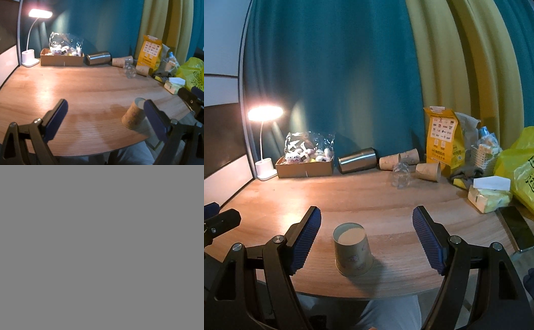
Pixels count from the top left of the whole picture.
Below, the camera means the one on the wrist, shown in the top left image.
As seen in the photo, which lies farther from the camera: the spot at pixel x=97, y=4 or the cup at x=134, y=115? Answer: the spot at pixel x=97, y=4
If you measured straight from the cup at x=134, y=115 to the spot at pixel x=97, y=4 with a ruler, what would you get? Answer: 62.7 centimeters
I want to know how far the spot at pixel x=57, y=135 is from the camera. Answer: 21.5 centimeters
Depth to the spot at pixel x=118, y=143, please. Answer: 22.7 centimeters
